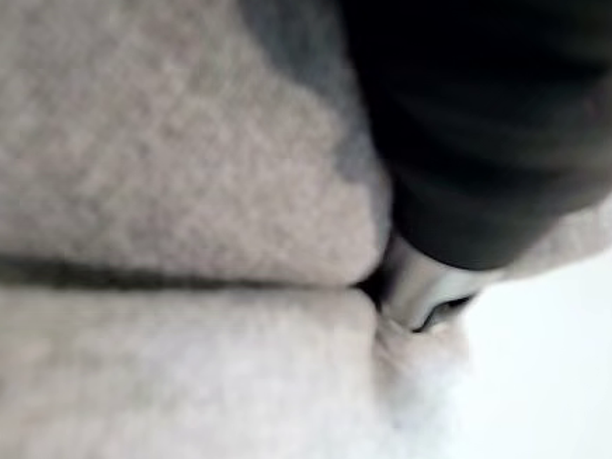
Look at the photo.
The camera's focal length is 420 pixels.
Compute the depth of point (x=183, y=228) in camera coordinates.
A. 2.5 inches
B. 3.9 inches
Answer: A.
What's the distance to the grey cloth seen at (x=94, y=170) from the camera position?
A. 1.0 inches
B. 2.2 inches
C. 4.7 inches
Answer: B.
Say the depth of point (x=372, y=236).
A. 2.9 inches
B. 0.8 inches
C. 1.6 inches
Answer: A.
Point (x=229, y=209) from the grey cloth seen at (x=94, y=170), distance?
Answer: 0.8 inches
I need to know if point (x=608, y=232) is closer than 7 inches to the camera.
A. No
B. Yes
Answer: B.
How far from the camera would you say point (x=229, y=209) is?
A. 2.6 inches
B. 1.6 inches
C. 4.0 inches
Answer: A.
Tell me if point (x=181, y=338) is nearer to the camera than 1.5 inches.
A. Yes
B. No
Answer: B.
